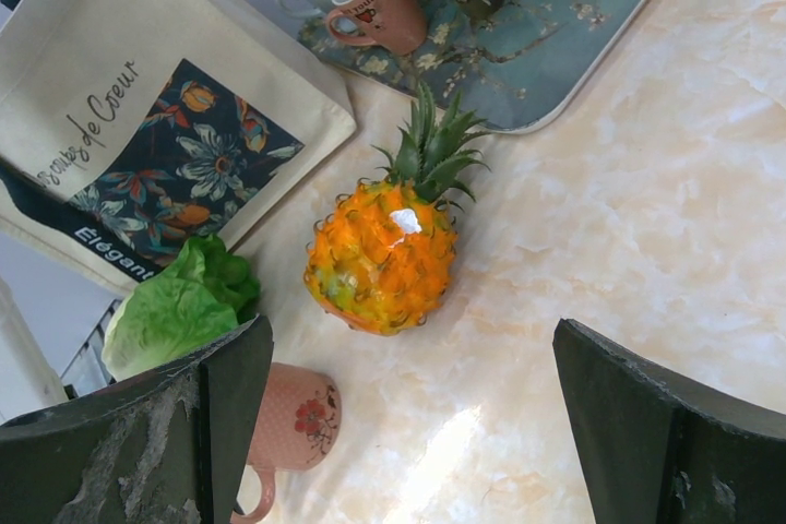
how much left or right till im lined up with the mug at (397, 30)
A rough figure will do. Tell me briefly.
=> I'd say 2 cm left.
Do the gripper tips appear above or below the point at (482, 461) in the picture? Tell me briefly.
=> The gripper tips appear above the point at (482, 461) in the picture.
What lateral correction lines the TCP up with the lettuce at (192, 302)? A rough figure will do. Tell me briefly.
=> Approximately 20 cm left.
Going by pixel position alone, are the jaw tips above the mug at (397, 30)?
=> No.
